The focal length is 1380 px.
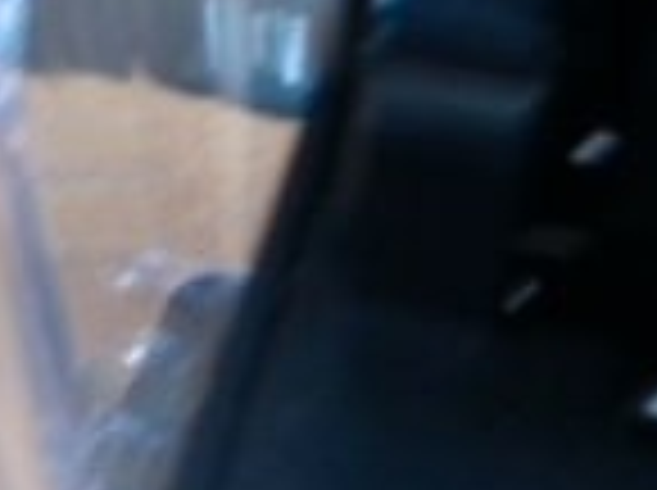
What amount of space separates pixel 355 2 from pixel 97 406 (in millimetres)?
98

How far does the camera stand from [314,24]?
9.6 centimetres

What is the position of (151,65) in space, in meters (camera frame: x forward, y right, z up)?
(0.162, -0.021, 0.021)

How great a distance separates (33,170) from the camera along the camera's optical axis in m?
0.140

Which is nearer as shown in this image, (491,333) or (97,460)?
(491,333)

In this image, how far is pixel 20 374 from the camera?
6.31 inches

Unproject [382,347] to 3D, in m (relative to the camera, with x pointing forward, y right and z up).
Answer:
(0.097, 0.004, -0.007)

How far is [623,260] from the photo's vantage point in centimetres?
10.6

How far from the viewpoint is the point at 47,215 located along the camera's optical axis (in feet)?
0.479

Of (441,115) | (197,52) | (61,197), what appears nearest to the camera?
(441,115)

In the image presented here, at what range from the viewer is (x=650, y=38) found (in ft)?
0.335

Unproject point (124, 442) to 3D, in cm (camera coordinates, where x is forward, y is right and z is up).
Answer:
(18.6, -2.7, -2.7)

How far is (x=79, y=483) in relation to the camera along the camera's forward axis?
18.0 cm

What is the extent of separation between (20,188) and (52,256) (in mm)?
13

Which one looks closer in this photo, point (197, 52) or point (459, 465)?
point (459, 465)

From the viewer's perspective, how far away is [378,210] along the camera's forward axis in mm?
91

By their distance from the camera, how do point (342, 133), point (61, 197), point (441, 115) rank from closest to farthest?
point (441, 115)
point (342, 133)
point (61, 197)

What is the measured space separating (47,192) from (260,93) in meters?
0.043

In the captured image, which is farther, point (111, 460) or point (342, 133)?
point (111, 460)

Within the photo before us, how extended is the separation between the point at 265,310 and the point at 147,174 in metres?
0.074

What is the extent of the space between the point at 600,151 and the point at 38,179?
61mm

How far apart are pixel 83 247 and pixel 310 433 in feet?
0.232

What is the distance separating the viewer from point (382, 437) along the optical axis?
92 millimetres
